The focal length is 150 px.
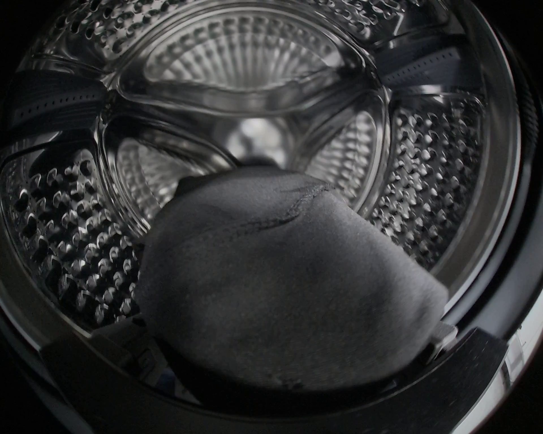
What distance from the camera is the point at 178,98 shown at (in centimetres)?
12.7

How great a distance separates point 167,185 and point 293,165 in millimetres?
180

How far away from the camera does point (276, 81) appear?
132 mm

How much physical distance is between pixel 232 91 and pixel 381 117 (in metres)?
0.24

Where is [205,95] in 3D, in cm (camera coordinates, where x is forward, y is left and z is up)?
(13.1, 7.6, 14.0)

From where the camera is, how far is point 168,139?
152 millimetres

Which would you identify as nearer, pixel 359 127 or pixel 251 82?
pixel 251 82

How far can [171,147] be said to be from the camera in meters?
0.16

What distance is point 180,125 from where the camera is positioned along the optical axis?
144mm

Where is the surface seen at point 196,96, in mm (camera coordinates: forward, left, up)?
(130, 86, 140)

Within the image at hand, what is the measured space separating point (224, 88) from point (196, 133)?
2.44 inches

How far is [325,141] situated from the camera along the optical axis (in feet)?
0.60

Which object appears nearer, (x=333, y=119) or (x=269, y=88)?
(x=269, y=88)

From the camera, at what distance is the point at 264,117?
0.15m

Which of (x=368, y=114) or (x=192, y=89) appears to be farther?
(x=368, y=114)

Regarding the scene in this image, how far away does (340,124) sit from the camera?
18.2cm

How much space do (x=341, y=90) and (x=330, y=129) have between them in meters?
0.07
